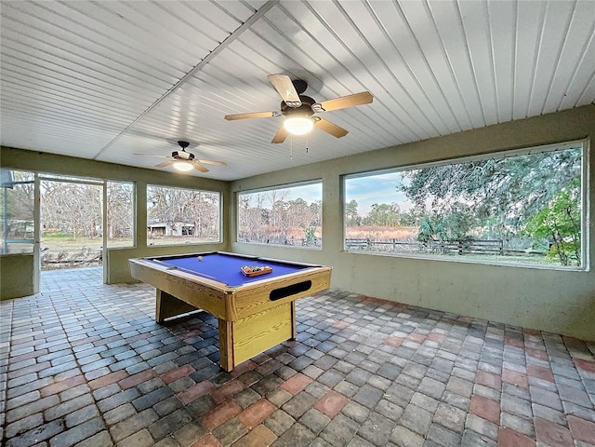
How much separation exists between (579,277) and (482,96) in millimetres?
2260

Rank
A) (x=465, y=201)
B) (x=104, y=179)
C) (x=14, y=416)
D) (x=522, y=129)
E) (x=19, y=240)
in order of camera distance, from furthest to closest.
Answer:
(x=104, y=179)
(x=19, y=240)
(x=465, y=201)
(x=522, y=129)
(x=14, y=416)

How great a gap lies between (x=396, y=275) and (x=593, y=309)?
6.89 ft

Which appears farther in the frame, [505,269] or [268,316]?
[505,269]

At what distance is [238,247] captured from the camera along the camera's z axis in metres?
7.00

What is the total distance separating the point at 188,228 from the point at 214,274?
4.48 metres

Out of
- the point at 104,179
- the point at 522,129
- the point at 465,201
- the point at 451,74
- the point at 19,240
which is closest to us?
the point at 451,74

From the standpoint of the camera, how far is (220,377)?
6.94ft

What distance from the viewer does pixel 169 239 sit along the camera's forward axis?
6238mm

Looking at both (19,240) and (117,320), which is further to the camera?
(19,240)

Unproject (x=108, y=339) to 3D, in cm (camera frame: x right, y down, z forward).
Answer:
(-203, 124, 277)

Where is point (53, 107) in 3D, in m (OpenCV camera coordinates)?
(-2.60, -1.23, 2.76)

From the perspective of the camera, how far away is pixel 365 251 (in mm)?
4613

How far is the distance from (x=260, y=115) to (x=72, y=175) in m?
4.69

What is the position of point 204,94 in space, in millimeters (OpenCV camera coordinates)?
(-892, -1229, 2473)

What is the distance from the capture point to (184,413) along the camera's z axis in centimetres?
170

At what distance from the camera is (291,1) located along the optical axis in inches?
55.9

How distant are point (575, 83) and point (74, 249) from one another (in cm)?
978

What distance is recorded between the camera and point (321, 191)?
17.1 ft

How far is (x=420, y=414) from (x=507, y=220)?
2.83 m

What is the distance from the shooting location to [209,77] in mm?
2189

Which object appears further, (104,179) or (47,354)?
(104,179)

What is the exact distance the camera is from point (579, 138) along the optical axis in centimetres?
281
